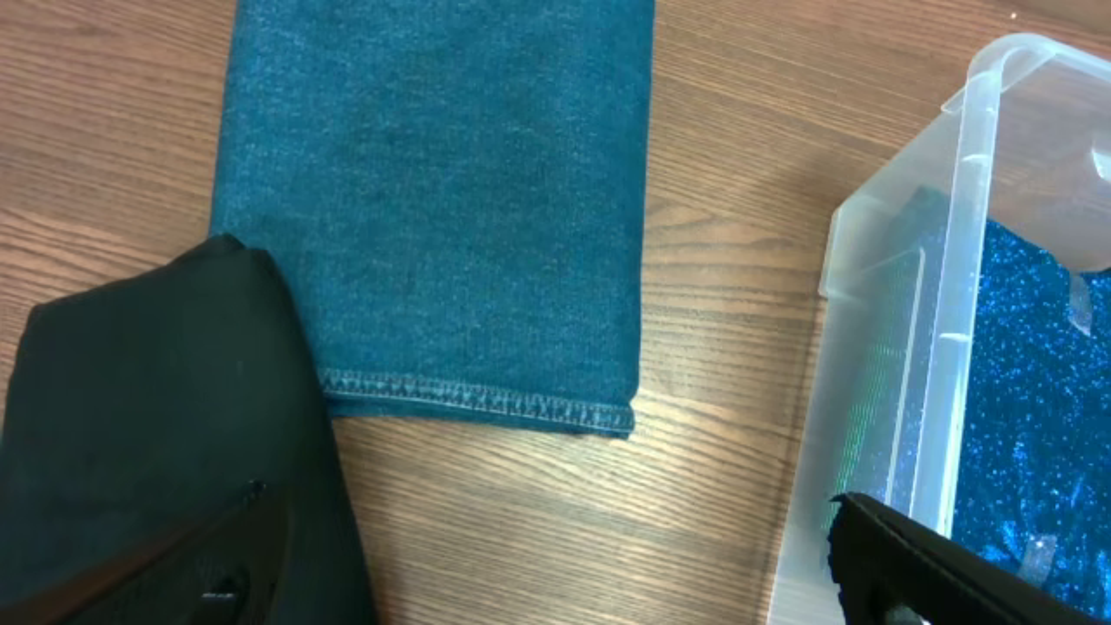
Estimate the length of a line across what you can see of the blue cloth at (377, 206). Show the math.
Real size ≈ 21.8 cm
Edge pixels: (214, 200), (643, 218)
Size in pixels = √((643 − 214)² + (218 − 200)²) = 429 px
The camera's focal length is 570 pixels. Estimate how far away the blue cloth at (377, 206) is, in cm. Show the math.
Depth = focal length × real size / size in pixels = 570 × 21.8 / 429 = 29.0 cm
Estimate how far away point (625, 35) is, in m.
0.324
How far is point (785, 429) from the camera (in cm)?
33.4
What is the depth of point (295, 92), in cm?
29.3
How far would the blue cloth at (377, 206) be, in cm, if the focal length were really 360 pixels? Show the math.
Depth = focal length × real size / size in pixels = 360 × 21.8 / 429 = 18.3 cm
